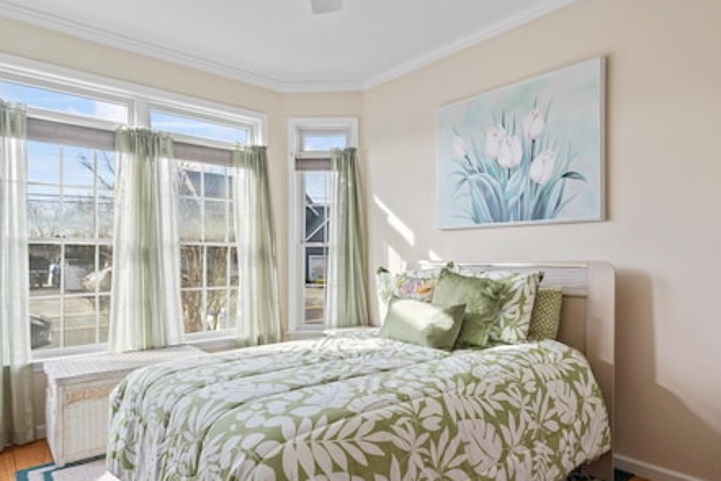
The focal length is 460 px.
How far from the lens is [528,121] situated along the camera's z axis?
2.88 meters

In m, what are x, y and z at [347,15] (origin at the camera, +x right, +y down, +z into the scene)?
(-0.07, -1.43, 3.06)

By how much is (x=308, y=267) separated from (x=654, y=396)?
9.21 feet

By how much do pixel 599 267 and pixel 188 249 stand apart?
116 inches

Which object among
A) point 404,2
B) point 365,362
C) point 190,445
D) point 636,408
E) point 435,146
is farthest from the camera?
point 435,146

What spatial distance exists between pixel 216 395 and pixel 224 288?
2437mm

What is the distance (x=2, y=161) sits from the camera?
2.95m

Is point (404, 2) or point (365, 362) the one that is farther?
point (404, 2)

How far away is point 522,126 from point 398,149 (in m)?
1.16

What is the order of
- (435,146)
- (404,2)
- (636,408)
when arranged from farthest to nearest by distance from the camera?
(435,146)
(404,2)
(636,408)

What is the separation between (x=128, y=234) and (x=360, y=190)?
1823 millimetres

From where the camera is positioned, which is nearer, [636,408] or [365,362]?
[365,362]

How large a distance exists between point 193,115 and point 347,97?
1290mm

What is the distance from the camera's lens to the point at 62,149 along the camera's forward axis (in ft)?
10.8

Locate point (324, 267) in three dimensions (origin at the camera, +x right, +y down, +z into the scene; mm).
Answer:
(-311, 247, 4152)

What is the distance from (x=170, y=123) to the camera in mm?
3715

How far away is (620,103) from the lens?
8.21ft

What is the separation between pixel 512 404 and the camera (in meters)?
1.78

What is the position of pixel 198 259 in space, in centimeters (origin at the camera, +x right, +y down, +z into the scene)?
(-128, 16, 378)

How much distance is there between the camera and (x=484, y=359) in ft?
6.53

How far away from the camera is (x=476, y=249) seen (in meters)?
3.20

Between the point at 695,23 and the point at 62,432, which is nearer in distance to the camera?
the point at 695,23

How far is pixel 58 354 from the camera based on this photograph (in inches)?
126
